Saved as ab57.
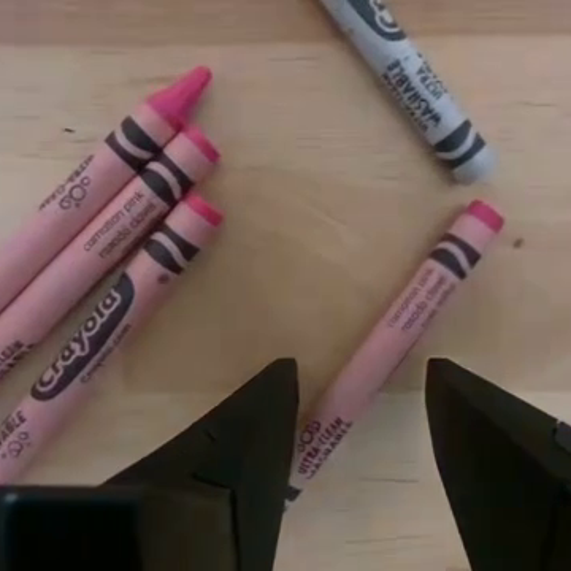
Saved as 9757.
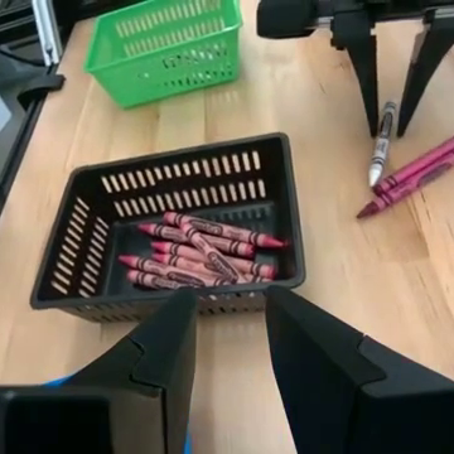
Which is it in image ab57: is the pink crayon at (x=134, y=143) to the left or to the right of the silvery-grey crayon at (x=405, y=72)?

Left

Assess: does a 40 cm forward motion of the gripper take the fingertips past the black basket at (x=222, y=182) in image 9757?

Yes

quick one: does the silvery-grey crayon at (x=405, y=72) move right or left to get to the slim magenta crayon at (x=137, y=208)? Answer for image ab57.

Left

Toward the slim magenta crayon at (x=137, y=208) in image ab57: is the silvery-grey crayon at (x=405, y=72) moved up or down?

Down

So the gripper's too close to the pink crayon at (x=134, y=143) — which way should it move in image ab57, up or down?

Down

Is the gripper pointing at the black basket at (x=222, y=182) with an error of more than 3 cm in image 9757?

No

